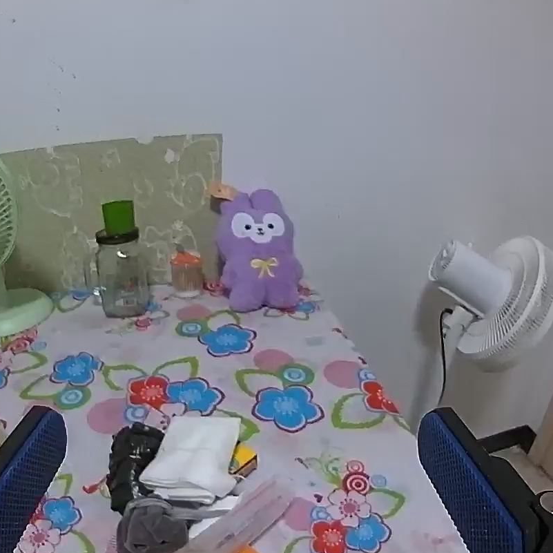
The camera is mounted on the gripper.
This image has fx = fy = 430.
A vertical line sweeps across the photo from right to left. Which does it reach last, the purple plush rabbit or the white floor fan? the purple plush rabbit
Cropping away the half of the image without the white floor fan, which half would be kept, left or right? right
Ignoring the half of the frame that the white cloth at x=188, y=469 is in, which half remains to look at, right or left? right
